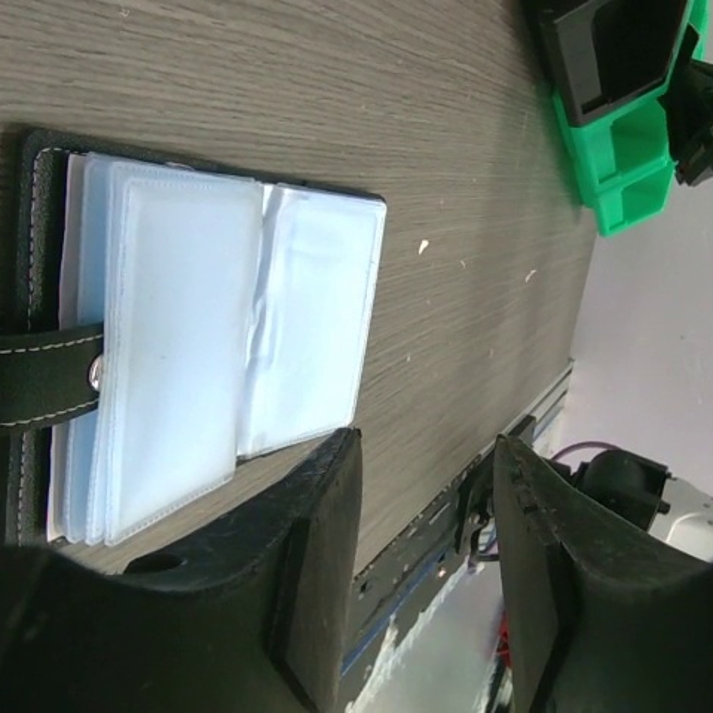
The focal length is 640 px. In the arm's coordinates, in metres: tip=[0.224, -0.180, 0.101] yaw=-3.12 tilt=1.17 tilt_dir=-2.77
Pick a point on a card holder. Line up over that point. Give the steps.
Card holder: at (219, 348)
Where the gripper would land: (184, 368)
Offset right in the image ≈ 0.015 m
Offset up in the image ≈ -0.002 m
Image right, in the arm's axes = (cos(yaw), sin(yaw)) = (cos(-3.12), sin(-3.12)) = (-1.000, -0.022)
Image up, in the arm's axes = (-sin(yaw), cos(yaw)) = (0.022, -1.000)
Move = offset right × image right + offset up × image up = 0.015 × (-1.000, -0.022) + (-0.002) × (0.022, -1.000) = (-0.015, 0.002) m
Goal = tip + move = (0.224, -0.180) + (-0.015, 0.002) = (0.209, -0.178) m
Distance to move = √((-0.015)² + 0.002²) = 0.015 m
Already lined up (within 0.02 m)? 0.015 < 0.02, so yes
